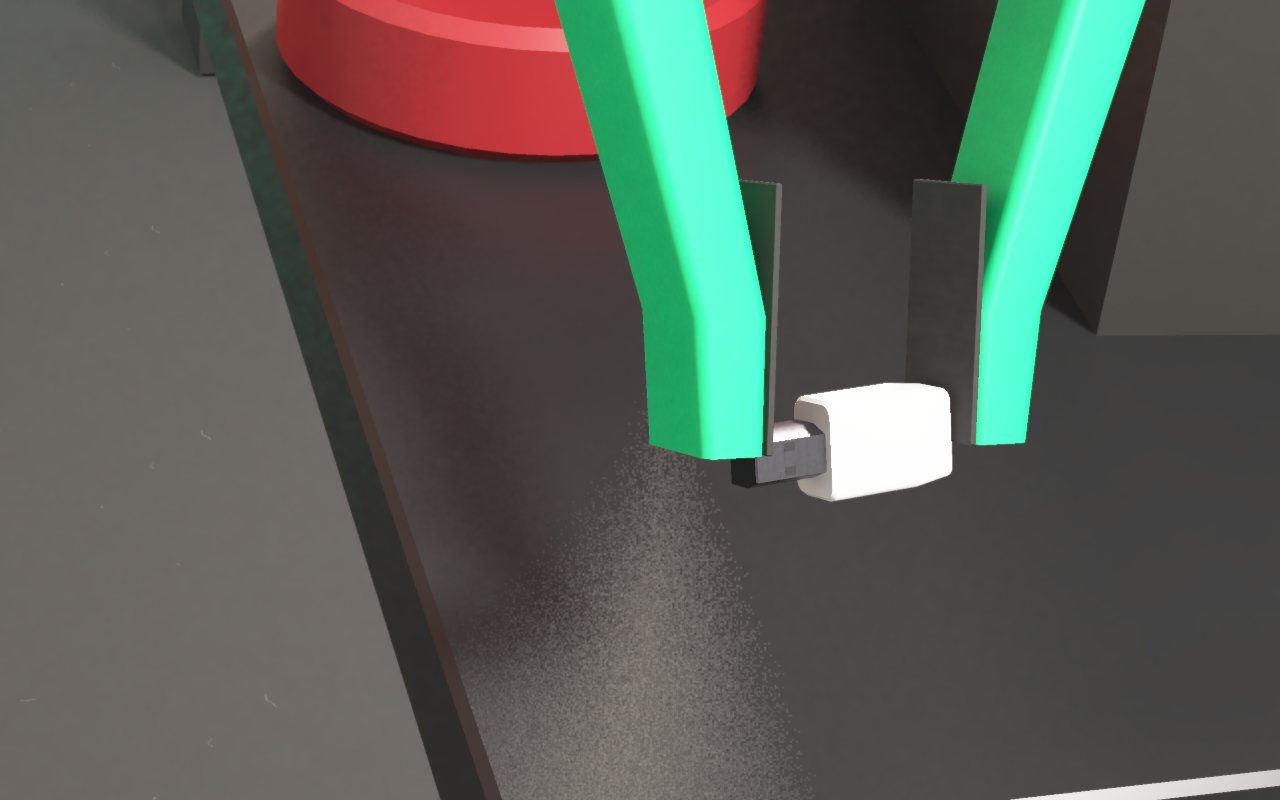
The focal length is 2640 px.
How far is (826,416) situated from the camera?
379 mm

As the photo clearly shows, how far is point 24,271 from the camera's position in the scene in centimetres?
189.8

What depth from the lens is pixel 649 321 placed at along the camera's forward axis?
1.226 ft

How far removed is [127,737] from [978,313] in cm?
116.5

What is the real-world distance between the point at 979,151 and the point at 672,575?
13.1 cm

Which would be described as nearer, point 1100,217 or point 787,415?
point 787,415

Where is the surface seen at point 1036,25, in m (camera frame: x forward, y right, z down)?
(0.391, 0.059, -0.055)

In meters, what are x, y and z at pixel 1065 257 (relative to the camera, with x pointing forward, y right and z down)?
(0.606, 0.098, -0.033)

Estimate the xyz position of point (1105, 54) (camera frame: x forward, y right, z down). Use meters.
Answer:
(0.389, 0.069, -0.051)

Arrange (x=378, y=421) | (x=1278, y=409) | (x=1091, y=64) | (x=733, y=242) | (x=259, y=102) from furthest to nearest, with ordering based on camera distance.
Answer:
(x=259, y=102), (x=1278, y=409), (x=378, y=421), (x=1091, y=64), (x=733, y=242)

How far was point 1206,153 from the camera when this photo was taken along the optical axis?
0.567 m

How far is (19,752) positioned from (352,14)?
0.929 m

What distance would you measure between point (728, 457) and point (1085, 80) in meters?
0.079

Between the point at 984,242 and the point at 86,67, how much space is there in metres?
1.887

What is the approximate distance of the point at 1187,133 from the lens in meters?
0.563

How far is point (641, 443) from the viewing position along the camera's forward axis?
533mm

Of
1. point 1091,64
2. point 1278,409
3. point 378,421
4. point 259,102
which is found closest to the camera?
point 1091,64

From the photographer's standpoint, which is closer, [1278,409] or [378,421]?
[378,421]

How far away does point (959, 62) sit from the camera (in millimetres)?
680

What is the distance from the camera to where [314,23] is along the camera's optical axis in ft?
2.081

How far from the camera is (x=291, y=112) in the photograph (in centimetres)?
64.1

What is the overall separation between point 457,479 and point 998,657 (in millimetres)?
111

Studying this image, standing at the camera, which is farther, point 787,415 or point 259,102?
point 259,102
